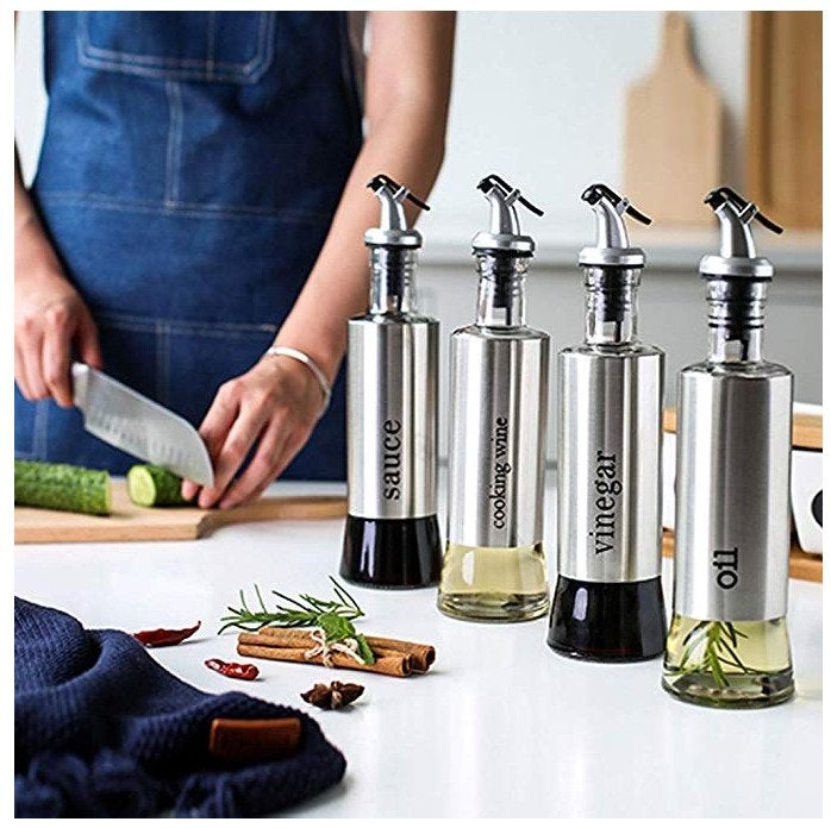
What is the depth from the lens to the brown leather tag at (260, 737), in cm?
115.1
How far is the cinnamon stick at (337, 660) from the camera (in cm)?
137.4
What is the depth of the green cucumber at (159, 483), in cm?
178.8
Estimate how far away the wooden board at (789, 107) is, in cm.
376.0
